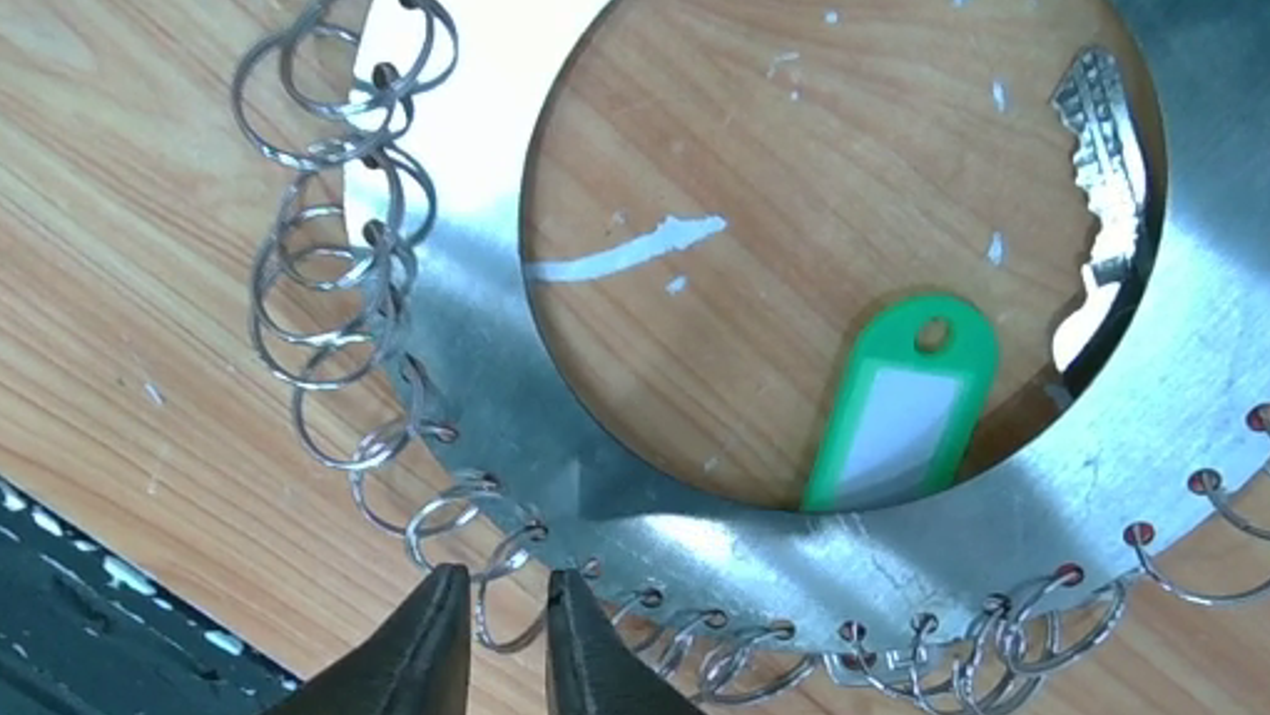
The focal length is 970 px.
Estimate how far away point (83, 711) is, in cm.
21.5
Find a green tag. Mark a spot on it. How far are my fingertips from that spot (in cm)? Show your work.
Where the fingertips would meet: pixel (505, 592), depth ≈ 14.9 cm
Green tag: pixel (922, 364), depth ≈ 14.7 cm
Ahead = object depth − fingertip depth = 14.7 − 14.9 = -0.2 cm
Right of the fingertips ≈ 6.4 cm
Down from the fingertips ≈ -3.5 cm
Total distance = √(ahead² + right² + down²) = √((-0.2)² + 6.4² + (-3.5)²) = 7.3 cm
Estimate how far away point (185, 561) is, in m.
0.189
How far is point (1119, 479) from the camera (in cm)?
14.8
